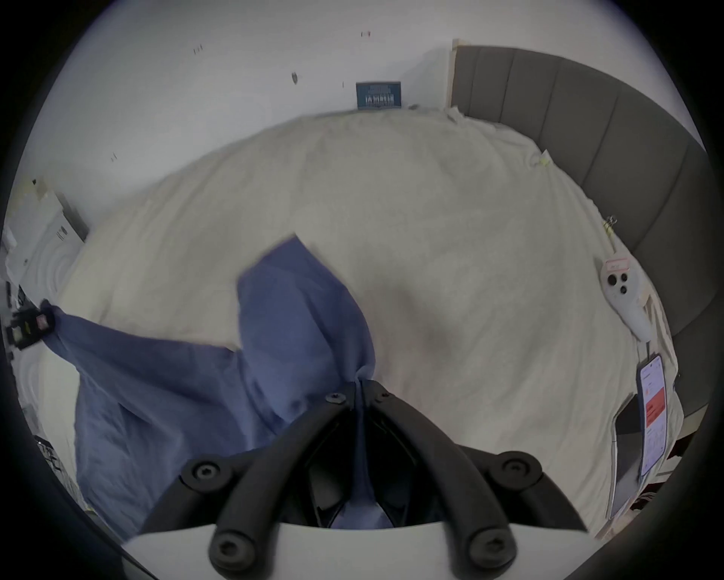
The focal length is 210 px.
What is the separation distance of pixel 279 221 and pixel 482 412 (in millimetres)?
277

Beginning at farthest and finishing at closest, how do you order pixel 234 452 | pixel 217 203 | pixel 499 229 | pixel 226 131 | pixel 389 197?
pixel 226 131 → pixel 217 203 → pixel 389 197 → pixel 499 229 → pixel 234 452

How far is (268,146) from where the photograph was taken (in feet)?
1.369

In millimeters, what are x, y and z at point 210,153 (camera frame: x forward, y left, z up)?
(566, 574, 520)

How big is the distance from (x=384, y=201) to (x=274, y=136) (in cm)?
50.4

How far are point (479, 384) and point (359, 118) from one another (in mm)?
690

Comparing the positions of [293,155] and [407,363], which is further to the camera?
[293,155]

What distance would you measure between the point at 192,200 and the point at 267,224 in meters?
0.264

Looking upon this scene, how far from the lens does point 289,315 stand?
0.152m

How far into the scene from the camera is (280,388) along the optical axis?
5.08 inches

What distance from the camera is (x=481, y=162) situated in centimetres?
28.5

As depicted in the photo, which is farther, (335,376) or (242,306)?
(242,306)

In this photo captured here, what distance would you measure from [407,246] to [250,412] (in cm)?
19.8

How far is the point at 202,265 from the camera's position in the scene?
215 mm

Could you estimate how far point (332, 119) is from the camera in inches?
20.42

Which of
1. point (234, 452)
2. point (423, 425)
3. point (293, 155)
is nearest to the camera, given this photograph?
point (423, 425)

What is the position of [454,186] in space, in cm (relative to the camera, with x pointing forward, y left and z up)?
(24.7, -12.2, 13.8)

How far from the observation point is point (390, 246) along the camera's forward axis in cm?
20.2

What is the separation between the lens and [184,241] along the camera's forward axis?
0.247 m

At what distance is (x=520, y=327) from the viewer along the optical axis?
0.150 m

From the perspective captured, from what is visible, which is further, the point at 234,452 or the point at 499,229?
the point at 499,229

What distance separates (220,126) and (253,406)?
98.4 cm

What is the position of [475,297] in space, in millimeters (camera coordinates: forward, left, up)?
(168, -97, -6)
